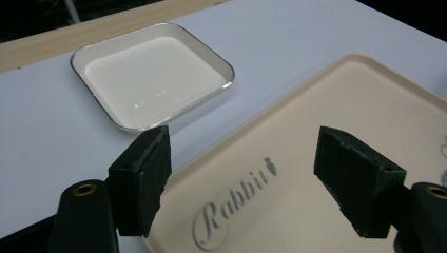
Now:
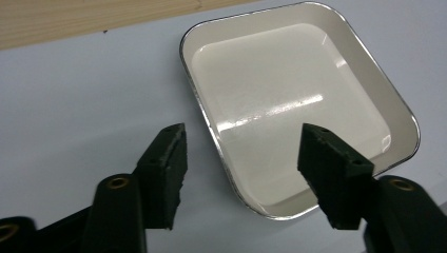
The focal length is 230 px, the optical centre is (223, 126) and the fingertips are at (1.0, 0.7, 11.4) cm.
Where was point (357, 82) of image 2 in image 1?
[203, 60]
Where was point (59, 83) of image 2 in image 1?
out of view
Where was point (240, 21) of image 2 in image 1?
[113, 42]
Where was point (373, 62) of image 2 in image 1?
[206, 46]
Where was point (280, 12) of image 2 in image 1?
[139, 32]
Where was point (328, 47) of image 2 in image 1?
[181, 46]
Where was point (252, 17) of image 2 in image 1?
[121, 38]
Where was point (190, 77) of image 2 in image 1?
[83, 80]
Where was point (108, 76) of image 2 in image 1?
[23, 92]
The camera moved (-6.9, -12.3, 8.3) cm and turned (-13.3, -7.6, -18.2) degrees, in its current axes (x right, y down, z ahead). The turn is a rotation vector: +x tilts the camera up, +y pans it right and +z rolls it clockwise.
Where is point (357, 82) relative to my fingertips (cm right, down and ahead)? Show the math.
Same point in image 1: (203, 60)
Lens distortion: small
Without the rotation = (203, 60) rotated by (13.3, 7.6, 18.2) degrees = (266, -1)
Shift in x = 266 - 357 = -91 px
Pixels from centre = 266 - 223 = 43 px
Depth = (focal length * move right - pixels from centre * move ahead) / shift = (230 * (-6.9) - 43 * 8.3) / (-91) = (-1587 - 356.9) / (-91) = -1943.9 / (-91) = 21.4 cm
Right of the camera = (x - centre x) * depth / focal length = (357 - 223) * 21.4 / 230 = 12.5 cm
Down from the camera = (y - centre y) * depth / focal length = (82 - 126) * 21.4 / 230 = -4.1 cm
From the fingertips = (right, down, depth) - fingertips = (12.5, -4.1, 21.4) - (1.0, 0.7, 11.4) = (11.5, -4.8, 10.0) cm
Between the fingers? no
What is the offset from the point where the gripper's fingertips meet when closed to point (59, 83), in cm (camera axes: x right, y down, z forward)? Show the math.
Same point in image 1: out of view, so can't triangulate
Depth by eye ~ 16.8 cm
Right of the camera = (x - centre x) * depth / focal length = (59 - 223) * 16.8 / 230 = -12.0 cm
Down from the camera = (y - centre y) * depth / focal length = (83 - 126) * 16.8 / 230 = -3.1 cm
From the fingertips = (right, down, depth) - fingertips = (-12.0, -3.1, 16.8) - (1.0, 0.7, 11.4) = (-13.0, -3.8, 5.4) cm
Between the fingers? no
